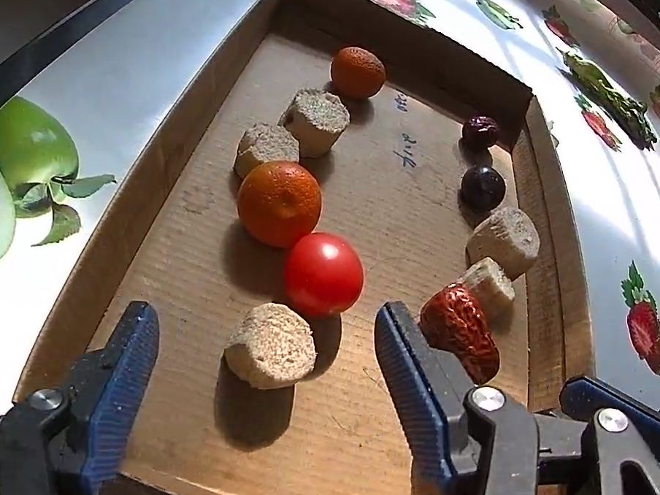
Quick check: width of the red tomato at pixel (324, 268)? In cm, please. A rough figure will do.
3 centimeters.

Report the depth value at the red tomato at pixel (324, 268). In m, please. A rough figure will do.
0.15 meters.

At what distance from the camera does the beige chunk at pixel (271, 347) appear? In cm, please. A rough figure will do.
14 centimeters.

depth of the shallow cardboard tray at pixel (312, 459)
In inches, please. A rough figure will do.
5 inches.

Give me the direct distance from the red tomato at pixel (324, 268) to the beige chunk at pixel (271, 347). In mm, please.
34 millimeters.

